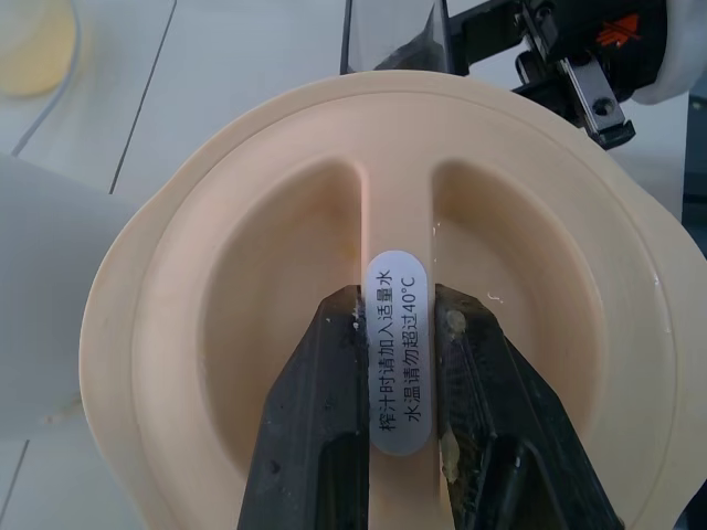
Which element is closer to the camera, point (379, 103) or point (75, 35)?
point (379, 103)

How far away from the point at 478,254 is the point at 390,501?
6.3 cm

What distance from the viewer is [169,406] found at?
9.3 centimetres

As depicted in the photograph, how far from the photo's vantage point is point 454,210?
112 mm

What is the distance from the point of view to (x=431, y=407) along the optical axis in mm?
85

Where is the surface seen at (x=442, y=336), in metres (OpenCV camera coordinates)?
(0.017, 0.013, 0.081)

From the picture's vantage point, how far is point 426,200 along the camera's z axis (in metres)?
0.10

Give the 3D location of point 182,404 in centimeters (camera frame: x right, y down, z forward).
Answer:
(-3.6, 2.9, 9.3)

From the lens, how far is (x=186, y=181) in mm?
106

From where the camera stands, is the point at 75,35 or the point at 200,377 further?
the point at 75,35

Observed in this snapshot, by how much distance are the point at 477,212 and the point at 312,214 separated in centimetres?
4.2

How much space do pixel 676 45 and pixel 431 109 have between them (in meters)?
0.10

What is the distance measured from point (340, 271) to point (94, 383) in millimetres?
62

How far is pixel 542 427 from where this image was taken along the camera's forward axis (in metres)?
0.06

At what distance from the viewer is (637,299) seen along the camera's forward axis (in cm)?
9.4

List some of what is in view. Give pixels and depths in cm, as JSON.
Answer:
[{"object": "cream lid", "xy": [243, 287], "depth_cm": 10.5}]

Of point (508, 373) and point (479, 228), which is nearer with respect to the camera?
point (508, 373)

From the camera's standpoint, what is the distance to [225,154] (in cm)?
10.7
